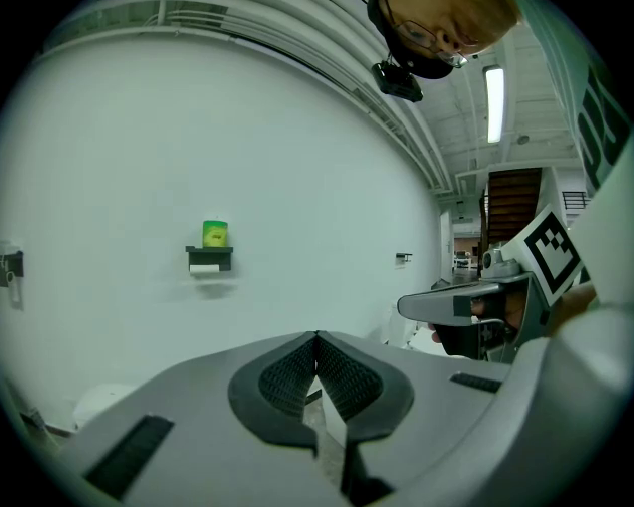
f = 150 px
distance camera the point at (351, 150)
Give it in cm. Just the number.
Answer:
108.7
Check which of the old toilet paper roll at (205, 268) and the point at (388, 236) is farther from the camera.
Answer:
point at (388, 236)
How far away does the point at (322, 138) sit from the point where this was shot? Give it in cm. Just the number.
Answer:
89.8
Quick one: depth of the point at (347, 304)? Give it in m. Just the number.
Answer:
1.053
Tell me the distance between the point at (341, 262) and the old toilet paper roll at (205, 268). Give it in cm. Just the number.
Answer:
77.4
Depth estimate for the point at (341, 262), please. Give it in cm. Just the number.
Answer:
100.5
